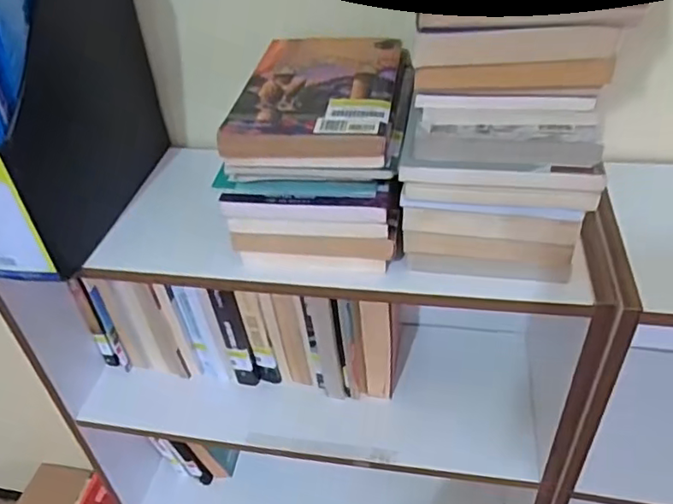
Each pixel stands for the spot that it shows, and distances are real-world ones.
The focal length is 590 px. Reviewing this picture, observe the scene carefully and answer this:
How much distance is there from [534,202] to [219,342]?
0.459 m

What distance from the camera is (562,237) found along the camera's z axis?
1.584 feet

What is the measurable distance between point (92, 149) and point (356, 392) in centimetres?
44.1

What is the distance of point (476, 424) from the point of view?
0.762m

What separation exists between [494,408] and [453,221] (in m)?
0.363

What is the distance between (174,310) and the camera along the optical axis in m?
0.752

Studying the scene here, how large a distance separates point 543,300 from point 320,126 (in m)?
0.244

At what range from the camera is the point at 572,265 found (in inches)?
20.72

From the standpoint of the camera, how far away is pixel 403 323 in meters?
0.862

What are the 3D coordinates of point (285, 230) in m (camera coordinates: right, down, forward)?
(-0.046, -0.019, 0.524)

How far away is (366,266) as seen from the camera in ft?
1.794

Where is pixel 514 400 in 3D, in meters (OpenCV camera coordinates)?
(0.227, 0.190, 0.763)

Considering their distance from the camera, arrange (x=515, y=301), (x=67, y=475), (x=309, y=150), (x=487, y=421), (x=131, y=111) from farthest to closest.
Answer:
(x=67, y=475)
(x=487, y=421)
(x=131, y=111)
(x=515, y=301)
(x=309, y=150)

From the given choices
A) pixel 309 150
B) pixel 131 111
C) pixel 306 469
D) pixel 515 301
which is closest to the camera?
pixel 309 150

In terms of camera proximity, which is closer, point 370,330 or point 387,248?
point 387,248

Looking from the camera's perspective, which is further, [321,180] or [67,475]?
[67,475]

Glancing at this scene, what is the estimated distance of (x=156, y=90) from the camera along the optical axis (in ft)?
2.281

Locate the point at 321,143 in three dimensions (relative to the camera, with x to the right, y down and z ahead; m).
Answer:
(-0.012, -0.086, 0.468)

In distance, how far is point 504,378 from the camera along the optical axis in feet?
2.563

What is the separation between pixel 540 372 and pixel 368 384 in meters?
0.221

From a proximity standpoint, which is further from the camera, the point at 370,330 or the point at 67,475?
the point at 67,475

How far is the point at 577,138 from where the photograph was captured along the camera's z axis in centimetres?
43.3

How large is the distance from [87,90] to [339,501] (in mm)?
880
